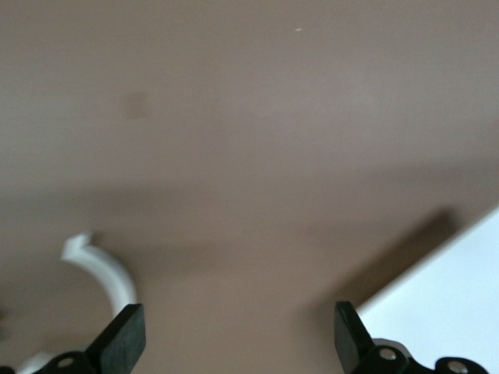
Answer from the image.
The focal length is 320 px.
Operator: How far left/right must the TCP travel to sit in line with the drawer located at (467, 301)? [m] Tell me briefly.
Robot: Estimate: 0.30 m right.
Operator: Along the gripper's forward direction, how far do the fingertips have left to the drawer located at (467, 301)? [m] Tell me briefly.
Robot: Roughly 0.28 m ahead of the tips.
